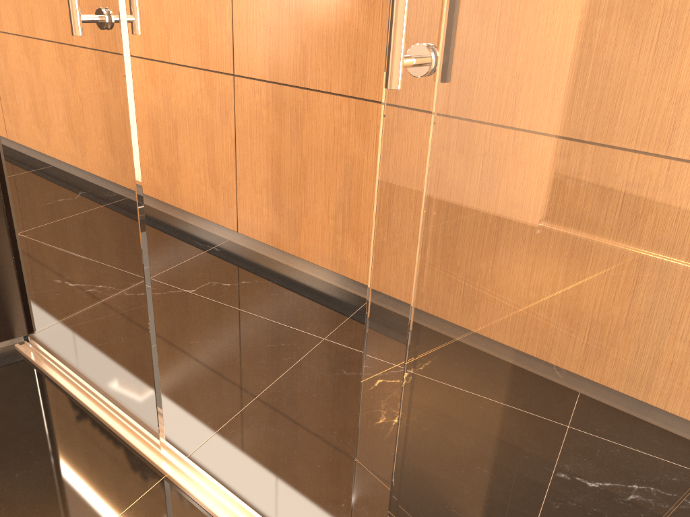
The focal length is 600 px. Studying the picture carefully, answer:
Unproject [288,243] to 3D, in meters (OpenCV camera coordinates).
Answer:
(-0.28, -0.08, 3.02)

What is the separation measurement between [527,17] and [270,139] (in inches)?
88.6

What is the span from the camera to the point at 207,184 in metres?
3.32

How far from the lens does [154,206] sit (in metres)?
3.84

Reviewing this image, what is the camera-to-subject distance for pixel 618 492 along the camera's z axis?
842 millimetres

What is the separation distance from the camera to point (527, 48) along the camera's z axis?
2.45ft

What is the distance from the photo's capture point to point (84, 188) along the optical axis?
5.49 ft

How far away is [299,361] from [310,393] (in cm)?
21

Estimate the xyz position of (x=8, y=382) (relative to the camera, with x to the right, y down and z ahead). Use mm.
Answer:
(-1204, 442, 2137)

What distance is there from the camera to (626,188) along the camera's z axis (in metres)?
0.72

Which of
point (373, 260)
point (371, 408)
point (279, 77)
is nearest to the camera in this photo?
point (373, 260)

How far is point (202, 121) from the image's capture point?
3185 millimetres

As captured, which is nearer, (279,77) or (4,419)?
(4,419)

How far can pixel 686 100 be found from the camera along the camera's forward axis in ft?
2.14

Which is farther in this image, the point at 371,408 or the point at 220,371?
the point at 220,371

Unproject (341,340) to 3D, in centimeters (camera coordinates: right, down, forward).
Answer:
(-2, 34, 251)

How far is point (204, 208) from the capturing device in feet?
11.2

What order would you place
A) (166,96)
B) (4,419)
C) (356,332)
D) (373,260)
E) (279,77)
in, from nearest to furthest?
(373,260)
(4,419)
(356,332)
(279,77)
(166,96)

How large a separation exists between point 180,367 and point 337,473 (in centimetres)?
79

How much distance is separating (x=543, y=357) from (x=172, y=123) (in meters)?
2.94

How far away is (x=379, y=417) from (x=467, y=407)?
0.79 feet

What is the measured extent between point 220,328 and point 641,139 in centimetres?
209

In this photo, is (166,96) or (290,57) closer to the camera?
(290,57)
